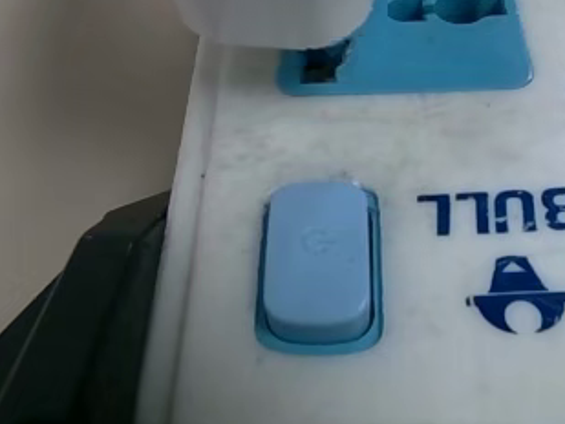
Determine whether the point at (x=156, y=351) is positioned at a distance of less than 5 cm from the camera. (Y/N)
N
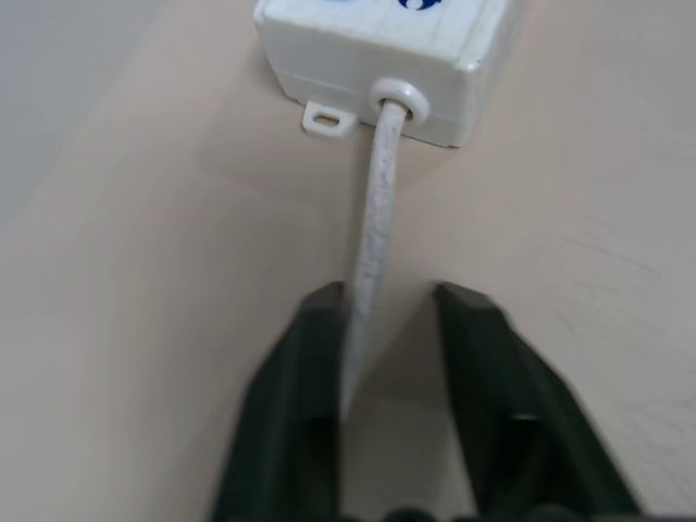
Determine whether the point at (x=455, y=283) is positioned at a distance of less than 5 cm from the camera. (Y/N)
N
